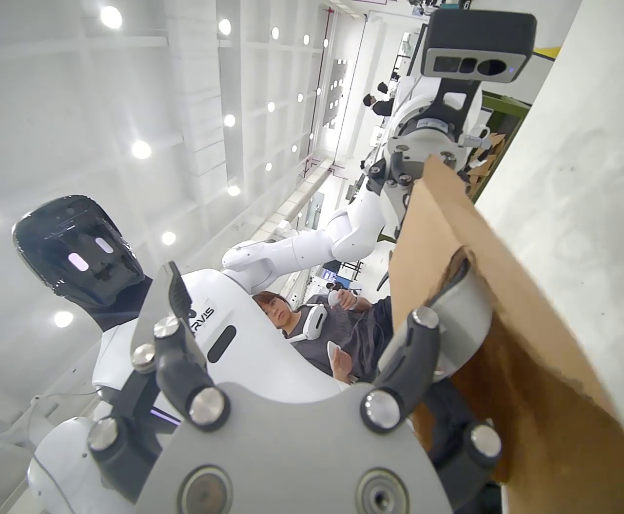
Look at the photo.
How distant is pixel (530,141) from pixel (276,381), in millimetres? 614 millimetres.
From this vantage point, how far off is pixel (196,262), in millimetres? 5289 millimetres.
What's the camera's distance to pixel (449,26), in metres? 0.136 metres.
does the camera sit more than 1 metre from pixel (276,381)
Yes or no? No.
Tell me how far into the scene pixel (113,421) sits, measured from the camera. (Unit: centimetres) 5.8 centimetres.
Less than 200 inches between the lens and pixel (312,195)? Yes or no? No.
